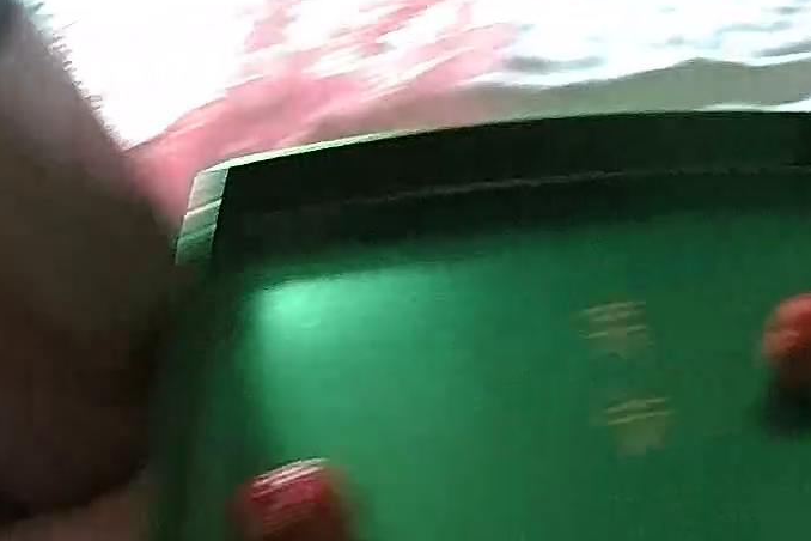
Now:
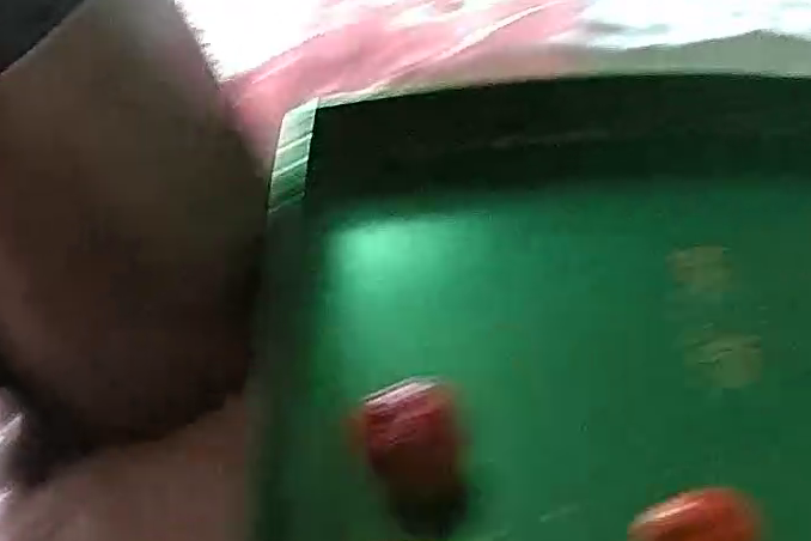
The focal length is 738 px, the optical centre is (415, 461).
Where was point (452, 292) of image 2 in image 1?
[358, 357]
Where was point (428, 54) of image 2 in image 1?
[349, 101]
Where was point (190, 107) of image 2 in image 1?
[89, 179]
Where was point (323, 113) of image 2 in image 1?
[234, 172]
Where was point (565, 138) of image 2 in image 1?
[483, 186]
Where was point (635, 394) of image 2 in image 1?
[539, 461]
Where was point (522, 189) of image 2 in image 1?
[435, 243]
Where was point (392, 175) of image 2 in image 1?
[307, 231]
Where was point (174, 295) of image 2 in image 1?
[77, 372]
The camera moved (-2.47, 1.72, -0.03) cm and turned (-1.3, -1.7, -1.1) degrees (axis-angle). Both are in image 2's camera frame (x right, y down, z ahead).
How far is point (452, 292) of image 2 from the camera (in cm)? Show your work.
In image 1: (358, 357)
Lens distortion: small
Corrected for the turn = (358, 357) rotated by (1.3, 1.7, 1.1) degrees = (382, 339)
Parallax in x = 382 - 452 = -70 px
Pixels from centre = 382 - 415 = -33 px
Depth = (focal length * move right - pixels from centre * move ahead) / parallax = (738 * (-2.47) - (-33) * (-0.03)) / (-70) = (-1822.86 - 0.99) / (-70) = -1823.85 / (-70) = 26.1 cm
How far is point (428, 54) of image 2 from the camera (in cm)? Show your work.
In image 1: (349, 101)
Lens distortion: too large to triangulate
Estimated depth ≈ 30.3 cm
